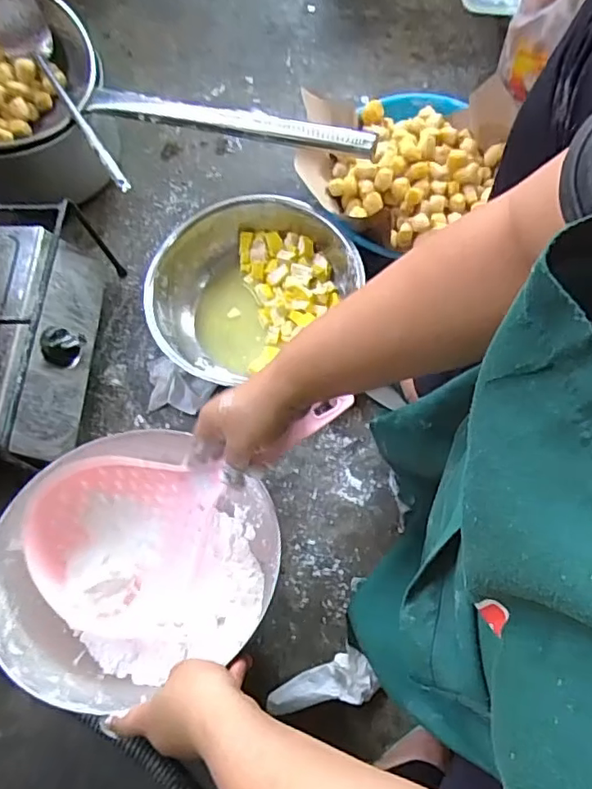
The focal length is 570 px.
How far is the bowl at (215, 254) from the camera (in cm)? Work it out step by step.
Opposite edges: (158, 347), (323, 216)
Real size: about 26.8 cm
Apparent size = sqrt((323 - 158)^2 + (347 - 216)^2) = 211 px
Distance = focal length * real size / apparent size = 570 * 26.8 / 211 = 72.4 cm
